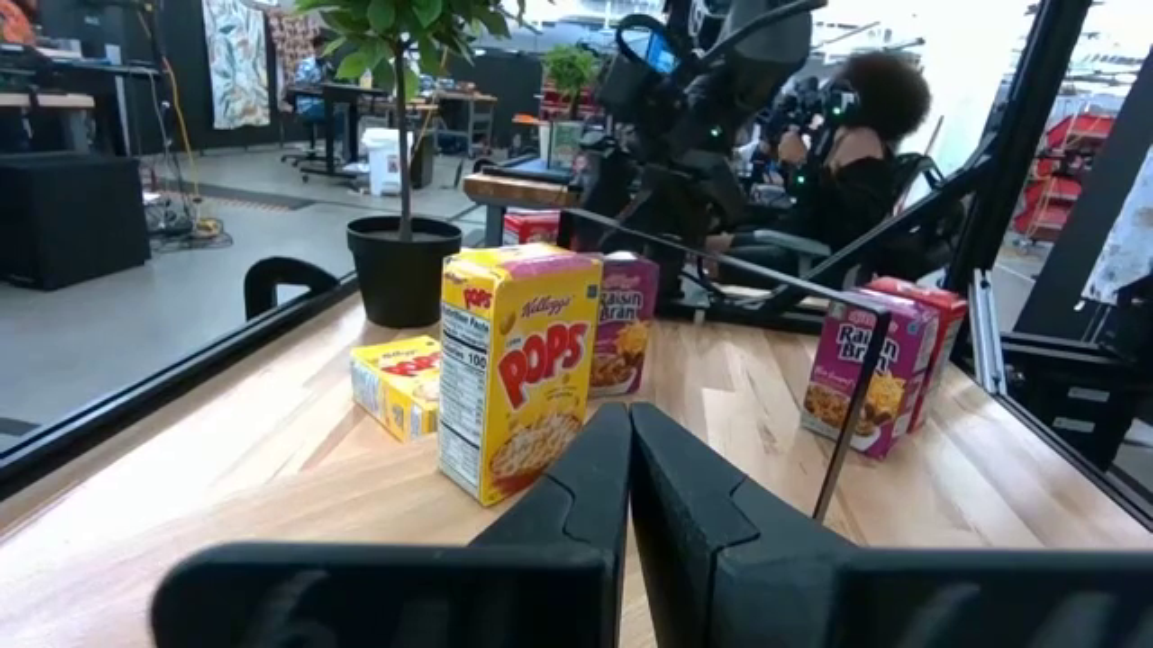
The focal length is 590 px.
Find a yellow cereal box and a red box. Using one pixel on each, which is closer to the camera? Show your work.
Yellow cereal box: pixel (517, 294), depth ≈ 27.6 cm
Red box: pixel (950, 306), depth ≈ 49.5 cm
Comparison: 27.6 < 49.5
Answer: yellow cereal box
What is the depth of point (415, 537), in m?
0.282
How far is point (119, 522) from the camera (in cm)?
32.9
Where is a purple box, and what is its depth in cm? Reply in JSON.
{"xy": [907, 351], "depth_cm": 45.6}
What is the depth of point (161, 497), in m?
0.352
